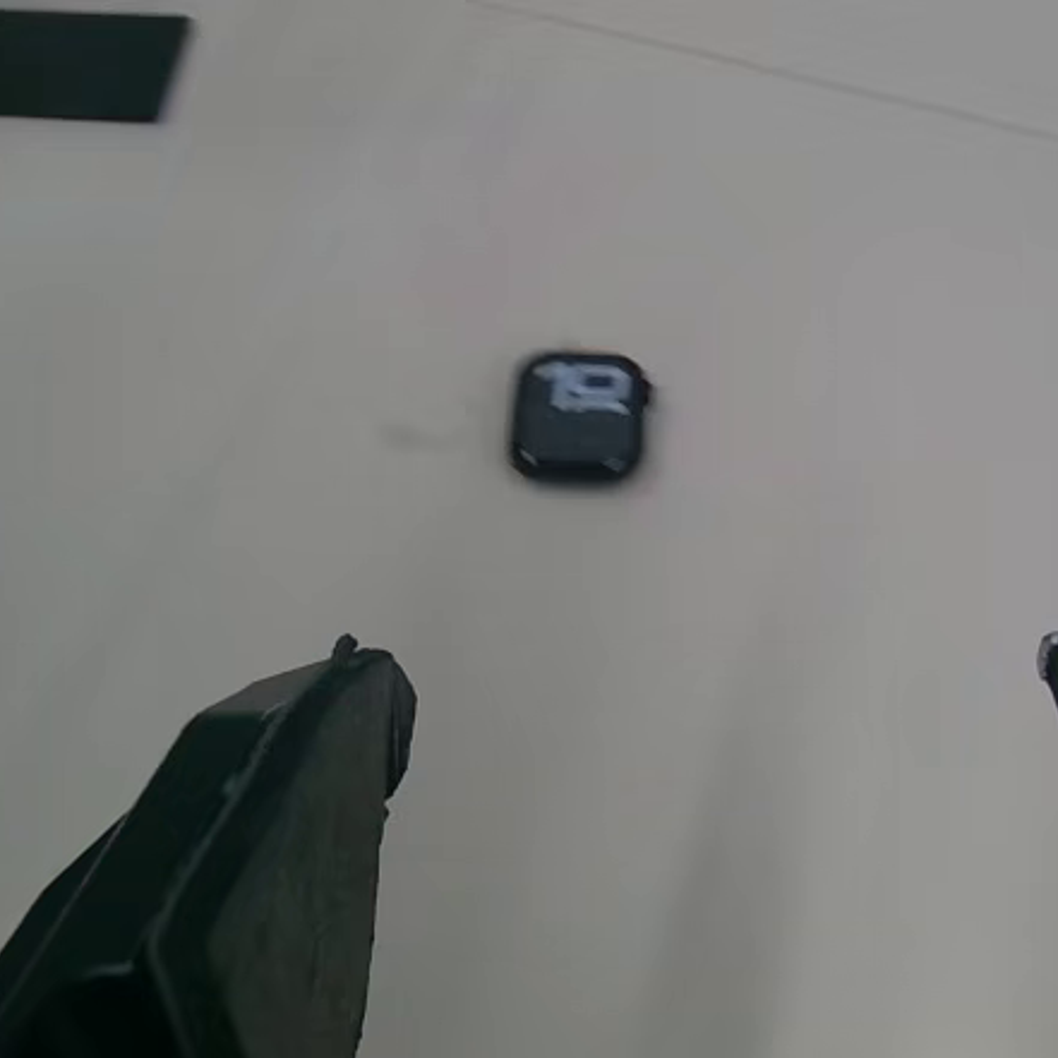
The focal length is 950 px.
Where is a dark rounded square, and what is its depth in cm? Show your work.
Location: (579, 401)
Edge pixels: (512, 417), (641, 417)
Size in the image = 641 - 512 = 129 px
Actual size ≈ 3.3 cm
Distance = focal length * actual size / size in the image = 950 * 3.3 / 129 = 24.3 cm
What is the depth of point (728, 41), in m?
0.34
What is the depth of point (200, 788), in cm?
6.4
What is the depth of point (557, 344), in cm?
26.1
